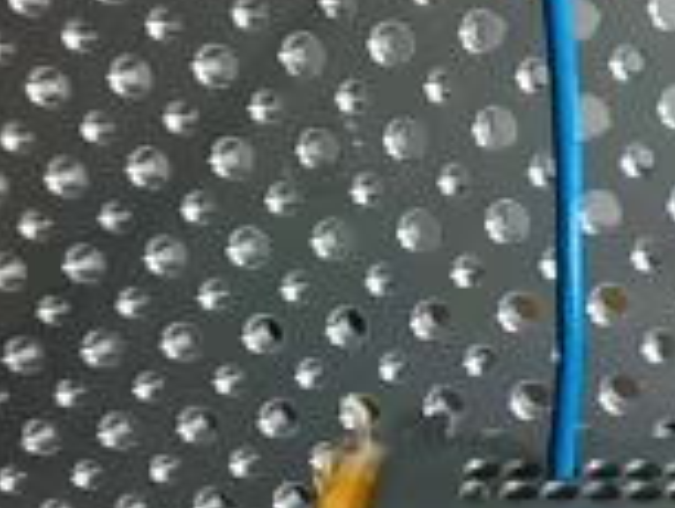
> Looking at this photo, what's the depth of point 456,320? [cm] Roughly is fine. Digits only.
29
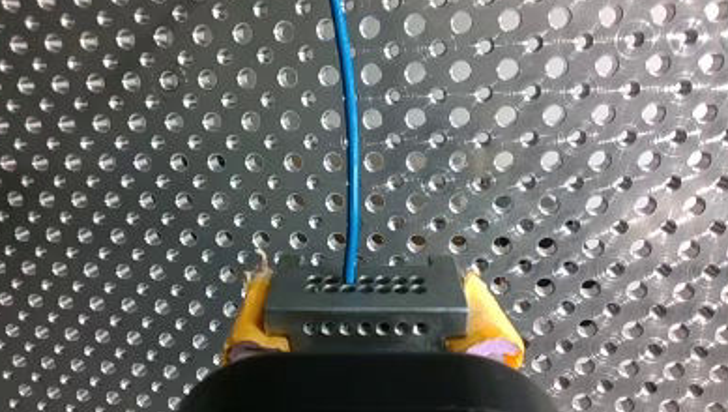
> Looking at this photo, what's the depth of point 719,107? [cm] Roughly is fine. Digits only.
24
